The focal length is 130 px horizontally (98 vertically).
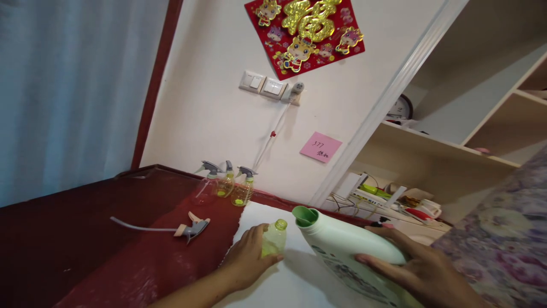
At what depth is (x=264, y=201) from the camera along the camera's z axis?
0.609 meters

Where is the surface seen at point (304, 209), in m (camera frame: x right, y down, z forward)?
(0.074, 0.156, 0.284)

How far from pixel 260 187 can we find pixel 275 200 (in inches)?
4.07

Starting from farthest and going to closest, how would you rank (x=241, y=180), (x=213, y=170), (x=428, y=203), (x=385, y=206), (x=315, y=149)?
(x=428, y=203), (x=385, y=206), (x=241, y=180), (x=315, y=149), (x=213, y=170)

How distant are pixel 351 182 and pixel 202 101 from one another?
83.2 cm

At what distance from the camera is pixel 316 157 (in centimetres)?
59.4

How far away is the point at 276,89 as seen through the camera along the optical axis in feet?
1.691

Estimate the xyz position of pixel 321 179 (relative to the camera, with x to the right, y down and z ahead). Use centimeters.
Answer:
(24.4, 15.9, 62.3)

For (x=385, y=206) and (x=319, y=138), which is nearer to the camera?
(x=319, y=138)

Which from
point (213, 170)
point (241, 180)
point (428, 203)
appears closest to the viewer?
point (213, 170)

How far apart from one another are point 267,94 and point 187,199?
592 mm

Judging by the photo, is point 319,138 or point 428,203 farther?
point 428,203

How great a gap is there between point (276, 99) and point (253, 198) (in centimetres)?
56.1

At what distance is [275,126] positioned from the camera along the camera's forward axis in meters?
0.559

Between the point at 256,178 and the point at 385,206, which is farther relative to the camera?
the point at 385,206

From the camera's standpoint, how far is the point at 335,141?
57.9cm

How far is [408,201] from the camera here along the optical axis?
0.975 meters

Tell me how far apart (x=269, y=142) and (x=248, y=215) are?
37.2 cm

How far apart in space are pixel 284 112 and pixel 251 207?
513mm

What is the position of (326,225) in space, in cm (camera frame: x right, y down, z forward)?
(10.2, 16.8, 23.9)

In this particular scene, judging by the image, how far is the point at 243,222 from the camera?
42.4 centimetres

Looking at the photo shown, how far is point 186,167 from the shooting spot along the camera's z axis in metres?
0.637

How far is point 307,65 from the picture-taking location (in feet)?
1.639
